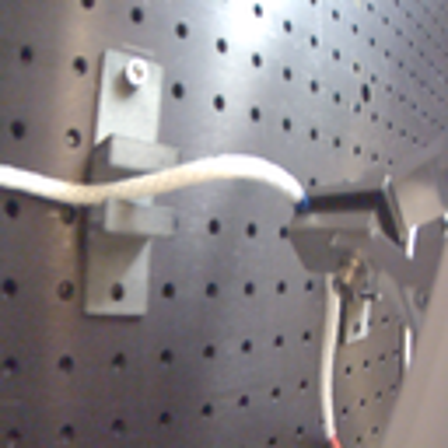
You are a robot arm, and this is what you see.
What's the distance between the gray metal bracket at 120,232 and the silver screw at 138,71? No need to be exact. 58 millimetres.
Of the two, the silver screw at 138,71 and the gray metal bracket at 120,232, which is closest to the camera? The gray metal bracket.
